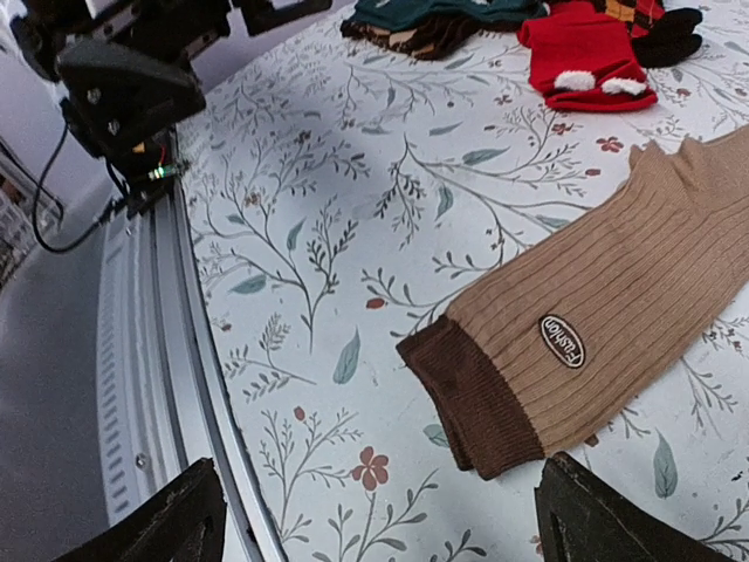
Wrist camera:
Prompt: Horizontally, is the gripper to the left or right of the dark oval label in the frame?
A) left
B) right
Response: A) left

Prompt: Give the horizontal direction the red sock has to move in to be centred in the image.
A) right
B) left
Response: B) left

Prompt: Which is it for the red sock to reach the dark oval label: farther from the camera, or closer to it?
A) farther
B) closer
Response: B) closer

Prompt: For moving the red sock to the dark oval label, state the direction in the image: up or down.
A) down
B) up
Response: A) down

